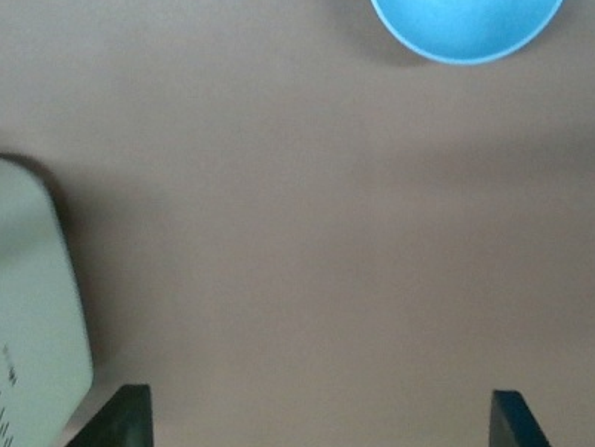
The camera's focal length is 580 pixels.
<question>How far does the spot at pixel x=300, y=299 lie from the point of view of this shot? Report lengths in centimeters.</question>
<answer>53</answer>
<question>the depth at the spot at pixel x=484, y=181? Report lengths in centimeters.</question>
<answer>47</answer>
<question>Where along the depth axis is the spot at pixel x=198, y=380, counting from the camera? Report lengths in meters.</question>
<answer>0.58</answer>
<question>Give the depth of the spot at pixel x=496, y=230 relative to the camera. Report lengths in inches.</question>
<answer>19</answer>
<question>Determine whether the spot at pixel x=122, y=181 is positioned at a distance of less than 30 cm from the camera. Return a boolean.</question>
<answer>false</answer>
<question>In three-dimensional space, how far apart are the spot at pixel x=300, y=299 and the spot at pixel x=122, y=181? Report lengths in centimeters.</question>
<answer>19</answer>
